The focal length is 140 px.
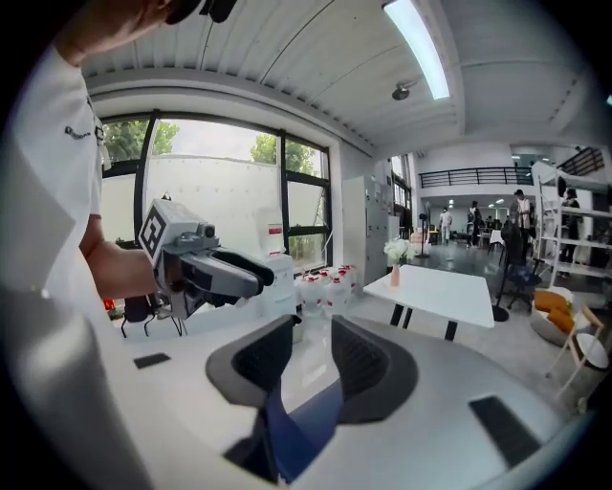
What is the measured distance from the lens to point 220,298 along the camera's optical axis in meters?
0.163

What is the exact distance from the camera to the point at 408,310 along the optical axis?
101.5 centimetres

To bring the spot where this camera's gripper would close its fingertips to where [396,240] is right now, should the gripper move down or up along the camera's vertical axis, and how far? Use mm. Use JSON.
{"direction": "up", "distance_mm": 68}

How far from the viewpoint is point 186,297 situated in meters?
0.156

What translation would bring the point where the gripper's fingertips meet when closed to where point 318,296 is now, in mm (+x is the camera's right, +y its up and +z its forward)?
(91, -595, 1594)

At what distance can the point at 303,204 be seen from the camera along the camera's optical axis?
88.50 inches

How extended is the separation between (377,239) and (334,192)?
107.8 centimetres

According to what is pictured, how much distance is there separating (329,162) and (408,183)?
16.829ft

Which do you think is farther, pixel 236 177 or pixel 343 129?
pixel 343 129

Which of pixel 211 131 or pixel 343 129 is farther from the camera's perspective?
pixel 343 129

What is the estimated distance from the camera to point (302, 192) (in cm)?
220.5

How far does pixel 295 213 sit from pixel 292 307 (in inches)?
52.78

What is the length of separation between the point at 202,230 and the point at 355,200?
2.162m

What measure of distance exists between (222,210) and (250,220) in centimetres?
36.1

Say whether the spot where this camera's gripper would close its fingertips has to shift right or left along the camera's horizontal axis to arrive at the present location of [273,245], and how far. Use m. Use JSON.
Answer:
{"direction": "left", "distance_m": 0.357}

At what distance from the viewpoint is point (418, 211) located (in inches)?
207.79

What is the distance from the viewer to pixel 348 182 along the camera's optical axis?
7.003 ft

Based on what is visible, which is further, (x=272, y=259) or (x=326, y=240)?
(x=326, y=240)

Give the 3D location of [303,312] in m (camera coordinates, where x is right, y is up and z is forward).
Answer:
(-0.109, -0.893, 1.751)

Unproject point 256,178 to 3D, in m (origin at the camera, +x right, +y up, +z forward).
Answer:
(-0.724, 0.850, 1.723)

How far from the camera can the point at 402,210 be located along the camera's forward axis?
3588mm

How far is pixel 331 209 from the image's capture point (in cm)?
250.2

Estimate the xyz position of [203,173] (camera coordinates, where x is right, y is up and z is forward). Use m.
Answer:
(-1.243, 0.796, 1.320)

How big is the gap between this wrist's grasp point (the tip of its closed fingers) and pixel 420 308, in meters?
0.719

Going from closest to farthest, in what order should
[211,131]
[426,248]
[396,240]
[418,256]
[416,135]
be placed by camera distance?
1. [396,240]
2. [211,131]
3. [416,135]
4. [418,256]
5. [426,248]

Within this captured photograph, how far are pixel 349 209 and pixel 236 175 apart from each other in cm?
166.9

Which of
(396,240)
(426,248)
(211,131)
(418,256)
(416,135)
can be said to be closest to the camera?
(396,240)
